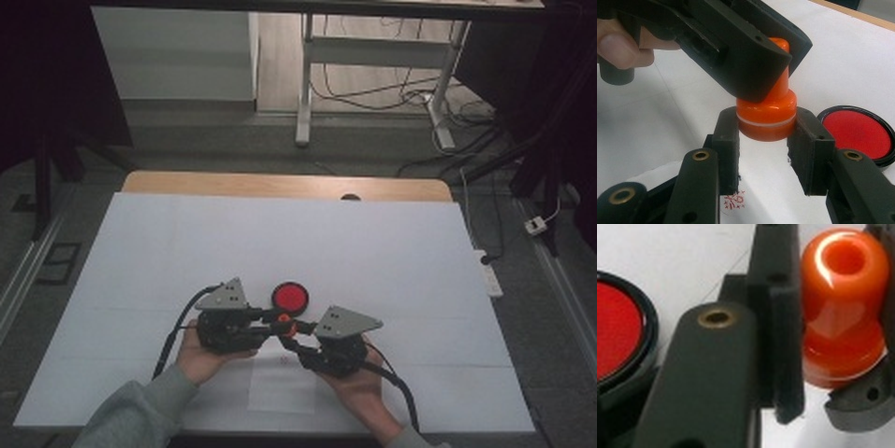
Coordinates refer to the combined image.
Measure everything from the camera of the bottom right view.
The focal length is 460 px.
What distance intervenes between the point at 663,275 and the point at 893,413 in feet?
0.49

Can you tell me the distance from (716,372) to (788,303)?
0.83 inches

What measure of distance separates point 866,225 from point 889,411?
5.6 centimetres

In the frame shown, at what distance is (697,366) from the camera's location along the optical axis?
0.221 ft

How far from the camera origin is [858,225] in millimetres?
283

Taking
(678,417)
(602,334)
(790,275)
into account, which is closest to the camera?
(678,417)

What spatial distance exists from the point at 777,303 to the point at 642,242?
7.25 inches

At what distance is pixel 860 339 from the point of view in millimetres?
102

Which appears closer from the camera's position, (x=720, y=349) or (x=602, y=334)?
(x=720, y=349)

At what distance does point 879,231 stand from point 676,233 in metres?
0.15

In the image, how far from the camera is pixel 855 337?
0.335 ft

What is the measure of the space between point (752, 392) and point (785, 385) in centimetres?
2.3

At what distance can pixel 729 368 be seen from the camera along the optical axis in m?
0.07

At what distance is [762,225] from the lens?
0.334 ft

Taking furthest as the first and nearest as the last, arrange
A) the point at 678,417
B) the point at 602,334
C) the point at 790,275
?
the point at 602,334 > the point at 790,275 > the point at 678,417

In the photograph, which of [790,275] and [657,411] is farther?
[790,275]

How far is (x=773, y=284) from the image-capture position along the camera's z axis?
0.08m

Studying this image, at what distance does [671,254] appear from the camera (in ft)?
0.80

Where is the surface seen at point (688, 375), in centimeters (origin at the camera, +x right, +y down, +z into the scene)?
(-0.8, 0.5, 6.6)

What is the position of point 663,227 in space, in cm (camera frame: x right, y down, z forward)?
(-4.5, -6.1, 25.8)

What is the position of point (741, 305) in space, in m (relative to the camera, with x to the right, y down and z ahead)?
(-0.001, -0.005, 0.081)

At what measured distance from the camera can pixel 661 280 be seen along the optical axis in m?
0.23

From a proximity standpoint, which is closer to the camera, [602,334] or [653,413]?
[653,413]
